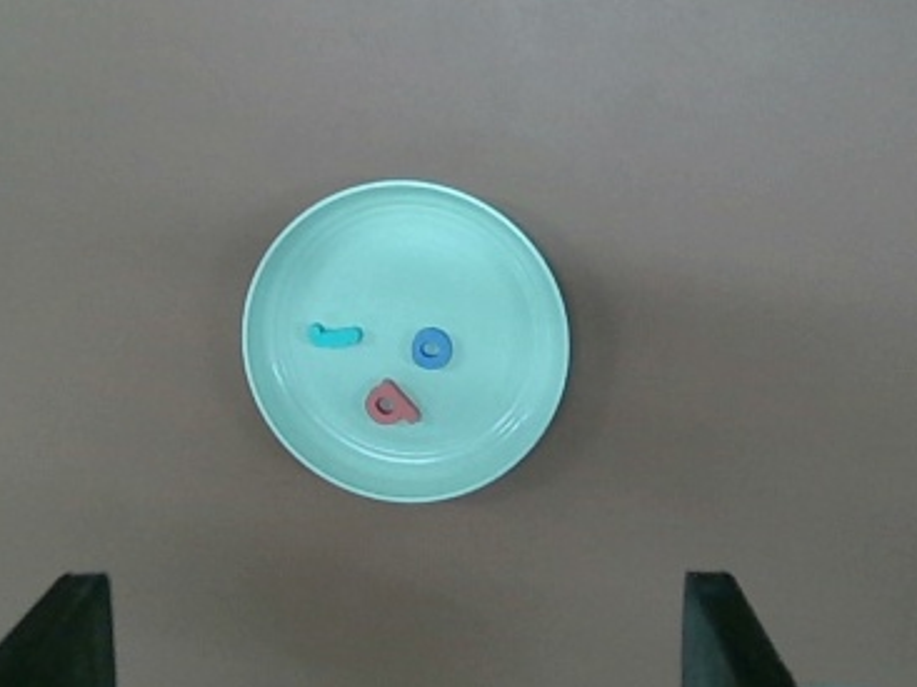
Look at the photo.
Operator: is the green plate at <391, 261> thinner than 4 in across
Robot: No
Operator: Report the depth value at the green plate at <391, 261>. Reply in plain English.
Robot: From the lens, the green plate at <391, 261> is about 59.3 cm away.
